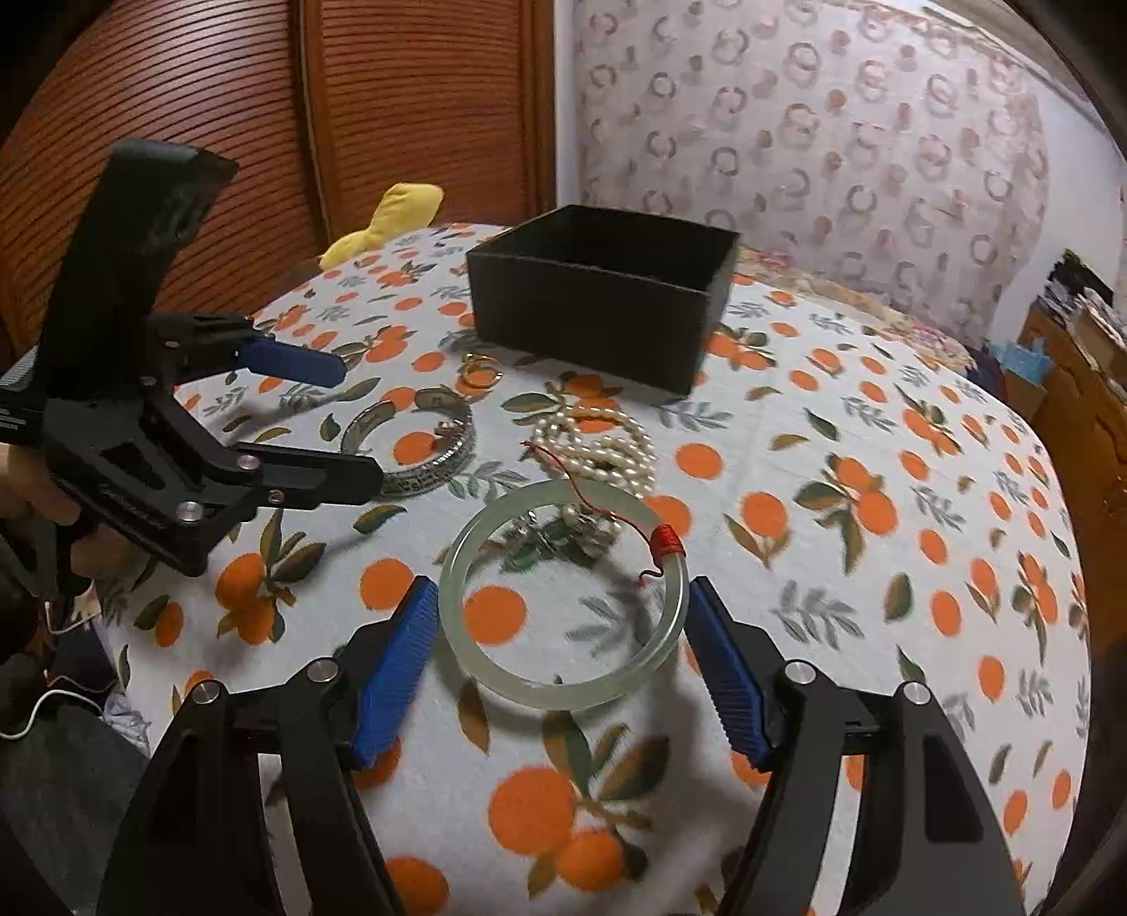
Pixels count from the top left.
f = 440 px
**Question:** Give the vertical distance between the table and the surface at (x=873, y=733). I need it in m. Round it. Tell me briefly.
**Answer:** The surface at (x=873, y=733) is 0.05 m above the table.

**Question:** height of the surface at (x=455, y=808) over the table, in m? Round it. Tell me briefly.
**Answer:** Relative to the table, the height of the surface at (x=455, y=808) is 0.00 m.

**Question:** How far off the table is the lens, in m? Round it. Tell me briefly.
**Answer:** The lens's height over the table is 0.13 m.

